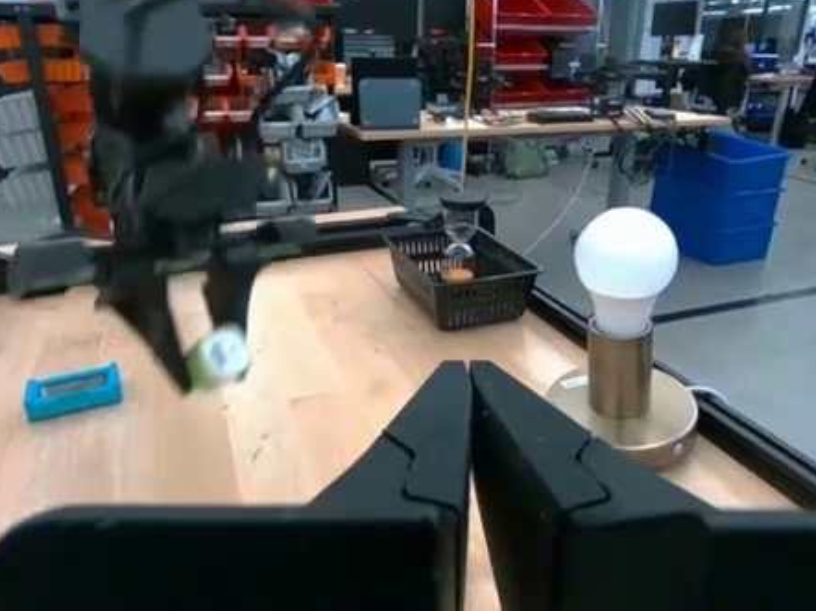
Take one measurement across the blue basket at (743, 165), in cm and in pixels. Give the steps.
Real span ≈ 56.9 cm
Edges: (668, 147), (783, 174)
Apparent span = √((783 - 668)² + (174 - 147)²) = 118 px
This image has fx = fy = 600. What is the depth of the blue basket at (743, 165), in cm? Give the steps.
Depth = focal length · real span / apparent span = 600 · 56.9 / 118 = 289.3 cm
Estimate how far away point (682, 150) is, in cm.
310.6
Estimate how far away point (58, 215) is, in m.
2.43
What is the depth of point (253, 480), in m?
0.37
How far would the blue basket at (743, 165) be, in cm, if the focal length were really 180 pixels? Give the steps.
Depth = focal length · real span / apparent span = 180 · 56.9 / 118 = 86.8 cm
